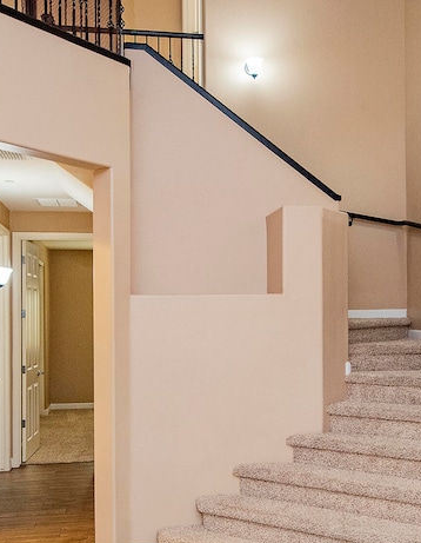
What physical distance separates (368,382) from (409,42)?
3.45 meters

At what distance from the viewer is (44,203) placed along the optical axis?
7498 millimetres

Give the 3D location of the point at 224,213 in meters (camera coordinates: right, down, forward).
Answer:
(0.10, -0.41, 5.42)

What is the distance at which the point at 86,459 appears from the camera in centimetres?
798

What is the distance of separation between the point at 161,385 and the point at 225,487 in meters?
0.73

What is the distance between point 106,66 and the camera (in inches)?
182

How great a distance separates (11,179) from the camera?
603 cm

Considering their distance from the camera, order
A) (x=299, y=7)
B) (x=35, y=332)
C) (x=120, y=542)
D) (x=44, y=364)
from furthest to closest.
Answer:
(x=44, y=364) > (x=35, y=332) > (x=299, y=7) > (x=120, y=542)

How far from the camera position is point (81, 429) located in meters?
10.2

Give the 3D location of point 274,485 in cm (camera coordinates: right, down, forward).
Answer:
(38, 125, 456)

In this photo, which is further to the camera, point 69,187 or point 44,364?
point 44,364

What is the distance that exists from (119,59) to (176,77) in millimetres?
571

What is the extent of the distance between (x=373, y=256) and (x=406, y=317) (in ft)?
2.05

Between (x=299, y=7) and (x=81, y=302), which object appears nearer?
(x=299, y=7)

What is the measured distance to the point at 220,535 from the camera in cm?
446

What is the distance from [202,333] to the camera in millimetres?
4720

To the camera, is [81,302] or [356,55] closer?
[356,55]

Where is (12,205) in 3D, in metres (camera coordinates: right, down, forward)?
(-2.02, -0.67, 7.75)

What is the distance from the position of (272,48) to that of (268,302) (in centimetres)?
306

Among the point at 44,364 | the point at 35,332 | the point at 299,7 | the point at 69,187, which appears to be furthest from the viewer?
the point at 44,364

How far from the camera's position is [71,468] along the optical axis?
758 cm

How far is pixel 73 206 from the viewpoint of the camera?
7766mm

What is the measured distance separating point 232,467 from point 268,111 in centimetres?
341
